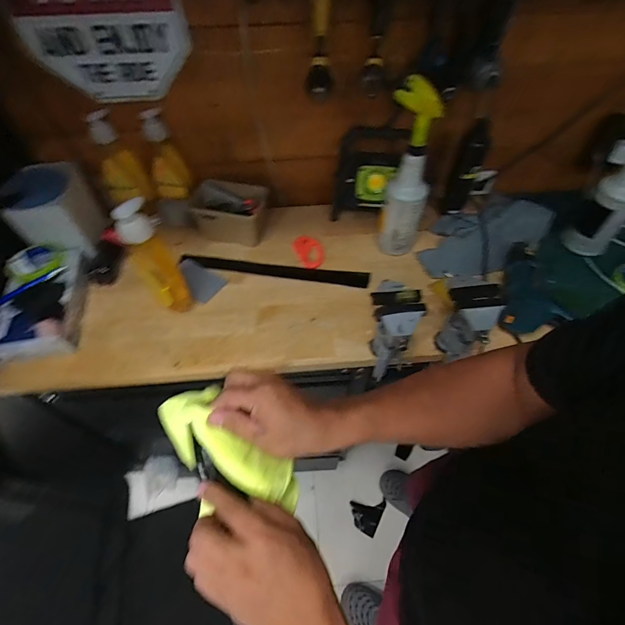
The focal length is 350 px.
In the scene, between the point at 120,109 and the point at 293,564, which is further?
the point at 120,109

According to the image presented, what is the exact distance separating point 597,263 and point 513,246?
18.6 centimetres

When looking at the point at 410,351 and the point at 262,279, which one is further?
the point at 262,279

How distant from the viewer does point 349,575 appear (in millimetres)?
1099

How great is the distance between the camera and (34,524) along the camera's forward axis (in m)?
1.065

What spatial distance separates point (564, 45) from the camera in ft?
2.093

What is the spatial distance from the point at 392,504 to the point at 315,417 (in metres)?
1.058

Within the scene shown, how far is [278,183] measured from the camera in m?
0.897

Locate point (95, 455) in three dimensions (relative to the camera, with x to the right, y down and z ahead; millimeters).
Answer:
(-732, 481, 1191)

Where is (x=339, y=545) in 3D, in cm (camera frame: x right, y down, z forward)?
(8.7, 75.7, 114.8)

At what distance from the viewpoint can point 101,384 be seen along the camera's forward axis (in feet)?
2.098

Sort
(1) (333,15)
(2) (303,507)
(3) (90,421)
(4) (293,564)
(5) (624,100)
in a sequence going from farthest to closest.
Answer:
(2) (303,507) → (3) (90,421) → (5) (624,100) → (1) (333,15) → (4) (293,564)

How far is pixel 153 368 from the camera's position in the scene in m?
0.639

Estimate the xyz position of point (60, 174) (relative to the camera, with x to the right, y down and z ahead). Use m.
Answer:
(-0.529, -0.290, 0.741)

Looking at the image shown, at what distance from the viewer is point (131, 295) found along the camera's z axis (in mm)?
729

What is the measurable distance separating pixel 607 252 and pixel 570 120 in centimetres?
29.5

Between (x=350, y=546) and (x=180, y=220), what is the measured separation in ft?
3.660

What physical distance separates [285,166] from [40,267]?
0.560 m

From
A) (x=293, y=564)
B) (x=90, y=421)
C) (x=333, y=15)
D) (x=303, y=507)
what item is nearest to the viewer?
(x=293, y=564)

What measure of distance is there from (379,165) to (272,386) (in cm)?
60.8

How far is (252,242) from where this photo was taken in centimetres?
80.0

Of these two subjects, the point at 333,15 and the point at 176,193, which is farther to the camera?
the point at 176,193

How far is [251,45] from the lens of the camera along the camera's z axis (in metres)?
0.673
